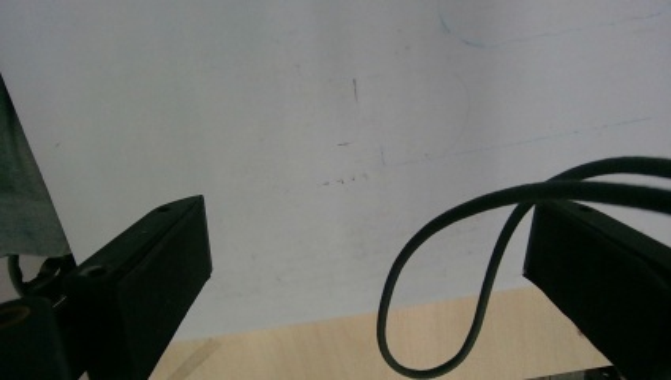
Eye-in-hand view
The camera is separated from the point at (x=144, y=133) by 245 mm.
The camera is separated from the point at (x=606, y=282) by 70 mm.
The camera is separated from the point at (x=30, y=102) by 237 mm.
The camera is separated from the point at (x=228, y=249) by 269 mm.
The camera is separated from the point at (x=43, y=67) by 231 mm.
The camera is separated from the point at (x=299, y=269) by 275 mm.
